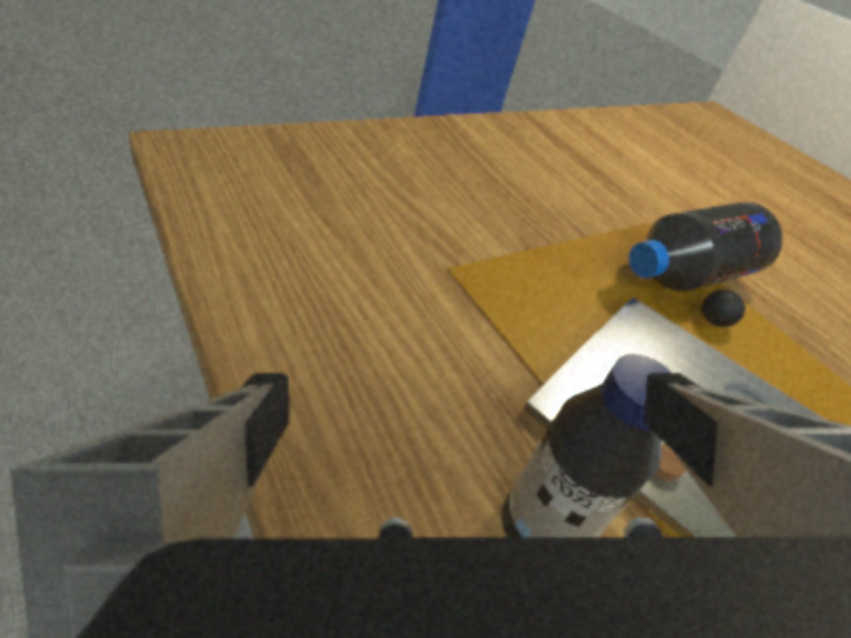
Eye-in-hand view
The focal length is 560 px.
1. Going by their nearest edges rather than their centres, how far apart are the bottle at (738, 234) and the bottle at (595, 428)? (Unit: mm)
212 mm
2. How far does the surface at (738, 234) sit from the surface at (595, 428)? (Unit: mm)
323 mm
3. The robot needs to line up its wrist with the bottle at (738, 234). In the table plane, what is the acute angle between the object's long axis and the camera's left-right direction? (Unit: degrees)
28 degrees
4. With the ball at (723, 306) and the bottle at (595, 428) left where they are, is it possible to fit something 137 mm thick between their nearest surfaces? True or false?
True
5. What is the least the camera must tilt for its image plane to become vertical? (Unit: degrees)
44 degrees
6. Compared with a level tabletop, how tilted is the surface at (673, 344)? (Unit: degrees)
0 degrees
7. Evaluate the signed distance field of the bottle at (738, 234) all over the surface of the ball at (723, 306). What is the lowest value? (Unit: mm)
7 mm
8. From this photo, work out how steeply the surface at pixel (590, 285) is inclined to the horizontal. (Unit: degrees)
0 degrees
